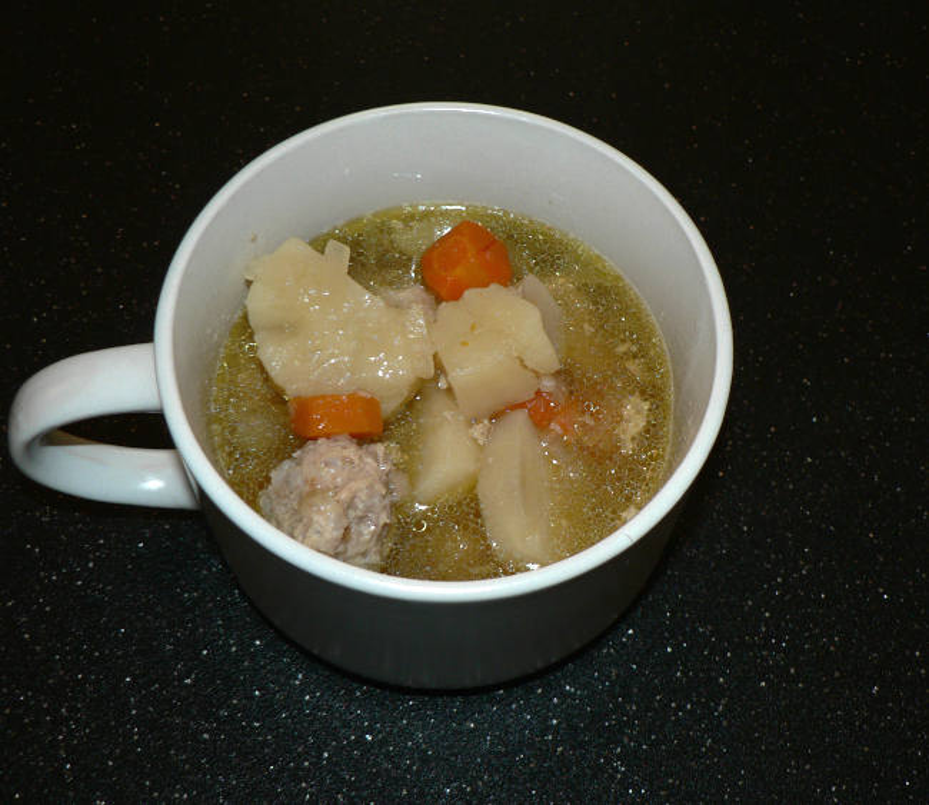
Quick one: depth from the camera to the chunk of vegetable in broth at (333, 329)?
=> 35.8 centimetres, roughly.
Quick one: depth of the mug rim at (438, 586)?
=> 30.3 centimetres, roughly.
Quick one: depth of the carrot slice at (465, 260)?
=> 37.9 centimetres, roughly.
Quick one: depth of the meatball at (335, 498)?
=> 33.3 centimetres, roughly.
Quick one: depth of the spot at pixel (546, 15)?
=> 50.7 centimetres, roughly.
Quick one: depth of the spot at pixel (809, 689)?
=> 38.1 centimetres, roughly.
